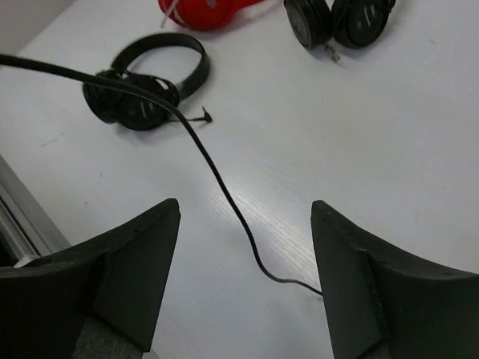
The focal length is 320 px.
Check the distance from my fingertips to the earcup located at (x=103, y=100).
Options: 32 cm | 22 cm
Answer: 32 cm
